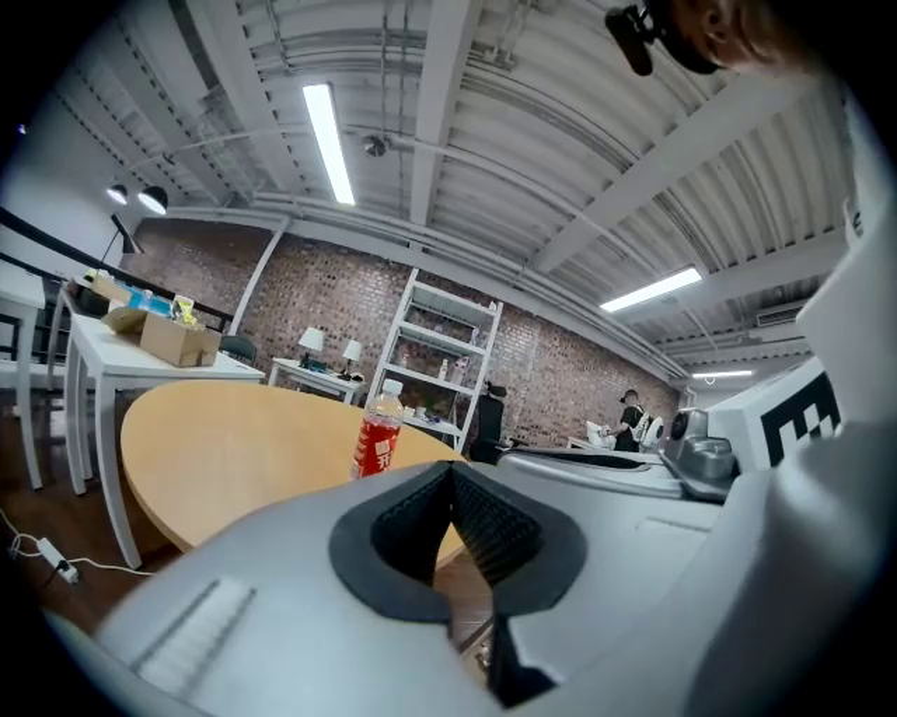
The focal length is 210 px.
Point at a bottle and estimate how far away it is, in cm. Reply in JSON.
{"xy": [381, 422], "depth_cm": 30.2}
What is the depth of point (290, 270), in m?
2.343
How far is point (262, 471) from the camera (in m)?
0.285
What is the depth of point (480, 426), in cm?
206.1
